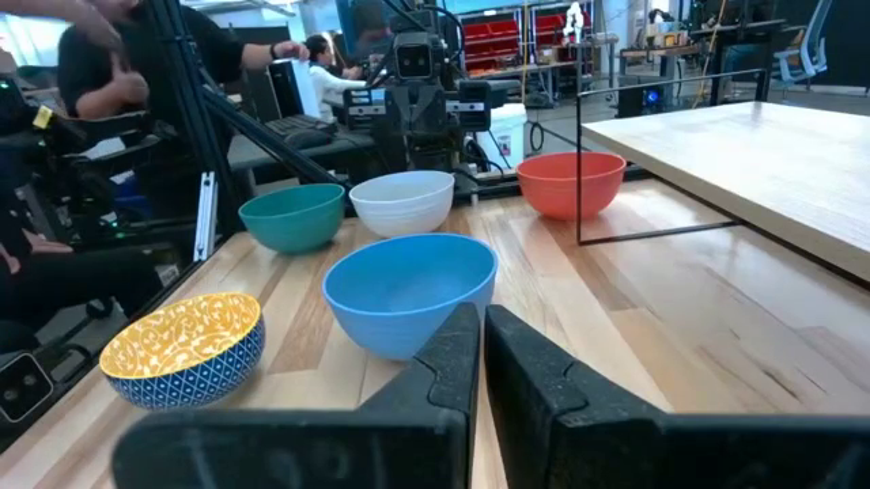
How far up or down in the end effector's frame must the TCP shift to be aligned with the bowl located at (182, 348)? Down by 0.157 m
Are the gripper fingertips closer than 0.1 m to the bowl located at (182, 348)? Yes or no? No
